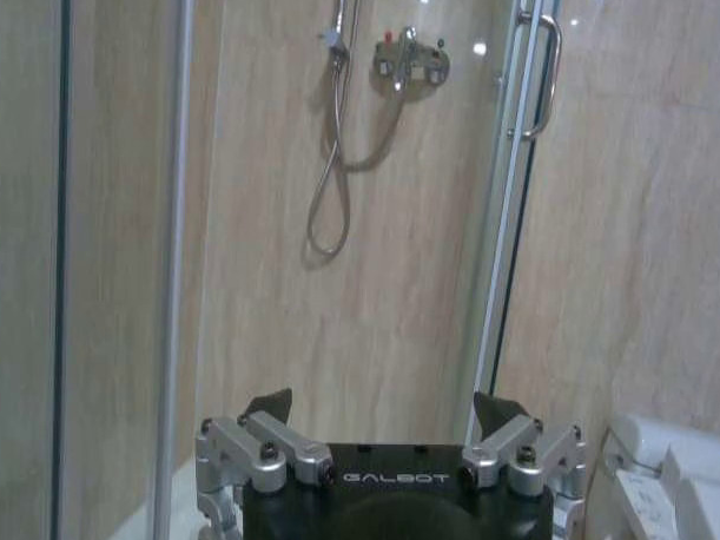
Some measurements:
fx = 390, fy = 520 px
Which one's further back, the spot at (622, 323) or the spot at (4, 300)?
The spot at (622, 323)

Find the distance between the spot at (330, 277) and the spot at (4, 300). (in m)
Approx. 0.720 metres

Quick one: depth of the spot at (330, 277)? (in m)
Approx. 1.159 metres

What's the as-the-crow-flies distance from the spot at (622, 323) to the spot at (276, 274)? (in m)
Approx. 0.999 metres

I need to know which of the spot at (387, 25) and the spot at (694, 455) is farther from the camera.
The spot at (387, 25)

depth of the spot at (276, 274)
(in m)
Approx. 1.184 metres

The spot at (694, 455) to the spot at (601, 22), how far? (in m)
Approx. 0.830 metres

